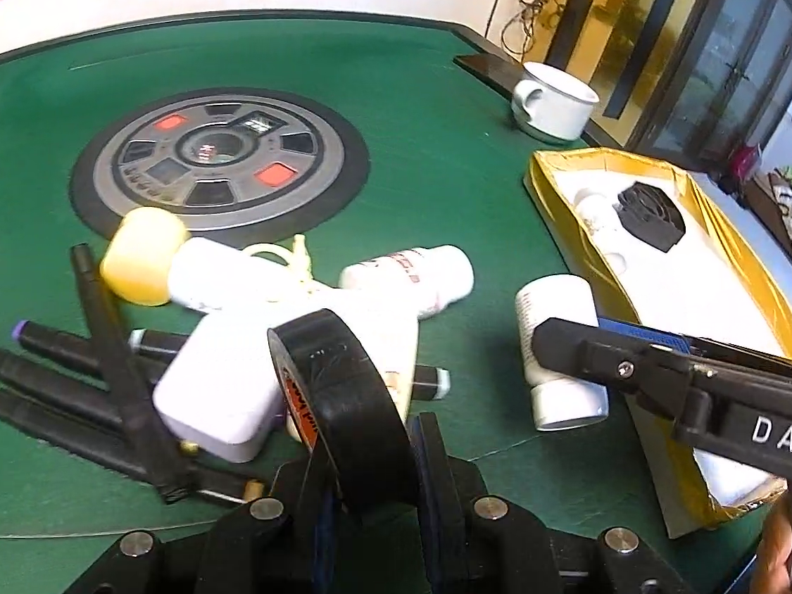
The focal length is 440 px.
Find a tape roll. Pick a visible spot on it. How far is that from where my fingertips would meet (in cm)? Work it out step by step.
Where the fingertips would meet: pixel (374, 426), depth: about 13.1 cm
Tape roll: pixel (340, 404), depth: about 8.6 cm
Forward = object depth - fingertip depth = 8.6 - 13.1 = -4.5 cm
Right of the fingertips: about -0.7 cm
Down from the fingertips: about -1.6 cm
Total distance = sqrt(forward^2 + right^2 + down^2) = sqrt((-4.5)^2 + (-0.7)^2 + (-1.6)^2) = 4.8 cm
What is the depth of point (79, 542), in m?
0.124
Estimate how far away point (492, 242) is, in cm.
27.9
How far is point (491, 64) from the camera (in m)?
0.515
